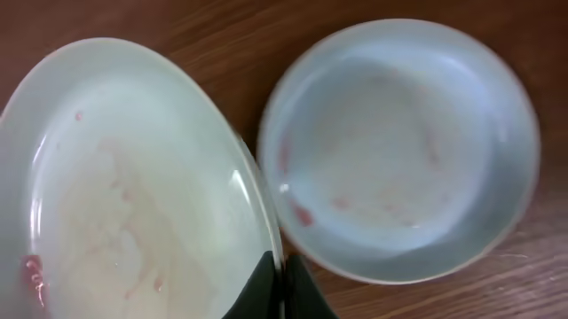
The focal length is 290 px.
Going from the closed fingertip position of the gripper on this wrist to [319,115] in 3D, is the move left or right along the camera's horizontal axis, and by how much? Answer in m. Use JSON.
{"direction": "right", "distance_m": 0.030}

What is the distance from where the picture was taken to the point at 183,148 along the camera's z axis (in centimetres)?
11.3

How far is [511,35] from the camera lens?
215 mm

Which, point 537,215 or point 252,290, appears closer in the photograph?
point 252,290

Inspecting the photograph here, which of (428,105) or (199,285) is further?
(428,105)

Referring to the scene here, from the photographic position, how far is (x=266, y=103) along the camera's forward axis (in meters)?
0.239

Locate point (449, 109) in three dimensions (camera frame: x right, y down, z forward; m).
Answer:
(0.127, -0.037, 0.216)

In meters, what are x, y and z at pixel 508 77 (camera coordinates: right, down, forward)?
(0.155, -0.055, 0.195)

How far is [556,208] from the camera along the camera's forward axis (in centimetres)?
20.9

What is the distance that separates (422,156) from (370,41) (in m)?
0.095

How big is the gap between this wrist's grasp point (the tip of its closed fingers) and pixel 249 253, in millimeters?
16

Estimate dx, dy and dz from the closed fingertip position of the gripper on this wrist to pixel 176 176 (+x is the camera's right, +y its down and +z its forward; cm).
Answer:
(-4.3, -2.7, 2.3)

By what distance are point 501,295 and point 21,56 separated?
46.1 cm

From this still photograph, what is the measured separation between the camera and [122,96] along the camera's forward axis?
0.403 feet

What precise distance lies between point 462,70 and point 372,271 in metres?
0.161

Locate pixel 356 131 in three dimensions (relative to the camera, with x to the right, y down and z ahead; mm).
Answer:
(58, -21, 225)

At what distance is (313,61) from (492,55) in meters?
0.122

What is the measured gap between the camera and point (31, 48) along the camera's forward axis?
10.61 inches

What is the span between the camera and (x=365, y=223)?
0.735 ft

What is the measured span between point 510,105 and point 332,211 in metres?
0.146

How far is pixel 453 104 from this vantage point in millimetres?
214

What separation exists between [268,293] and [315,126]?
17.5 cm

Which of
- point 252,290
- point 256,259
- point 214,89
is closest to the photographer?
point 252,290

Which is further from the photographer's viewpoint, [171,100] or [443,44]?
[443,44]

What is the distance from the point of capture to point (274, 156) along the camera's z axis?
21.8 centimetres

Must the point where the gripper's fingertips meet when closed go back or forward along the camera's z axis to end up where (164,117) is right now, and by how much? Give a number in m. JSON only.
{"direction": "forward", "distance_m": 0.020}

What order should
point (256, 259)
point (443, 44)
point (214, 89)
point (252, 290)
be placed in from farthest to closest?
1. point (214, 89)
2. point (443, 44)
3. point (256, 259)
4. point (252, 290)
